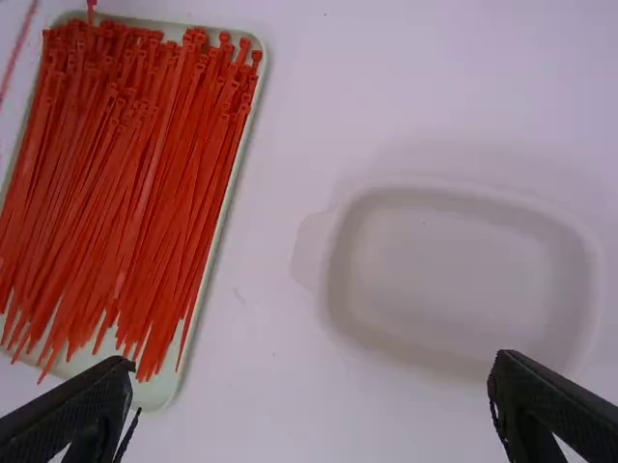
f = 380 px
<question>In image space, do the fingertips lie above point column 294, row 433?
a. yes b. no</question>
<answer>a</answer>
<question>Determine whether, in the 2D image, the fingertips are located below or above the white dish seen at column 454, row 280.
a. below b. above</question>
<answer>a</answer>
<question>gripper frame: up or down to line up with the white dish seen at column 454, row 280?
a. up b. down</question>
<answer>b</answer>
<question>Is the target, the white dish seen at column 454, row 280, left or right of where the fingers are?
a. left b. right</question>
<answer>b</answer>
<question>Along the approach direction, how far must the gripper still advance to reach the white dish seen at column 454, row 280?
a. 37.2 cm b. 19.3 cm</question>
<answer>b</answer>
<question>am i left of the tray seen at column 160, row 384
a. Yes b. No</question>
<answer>b</answer>
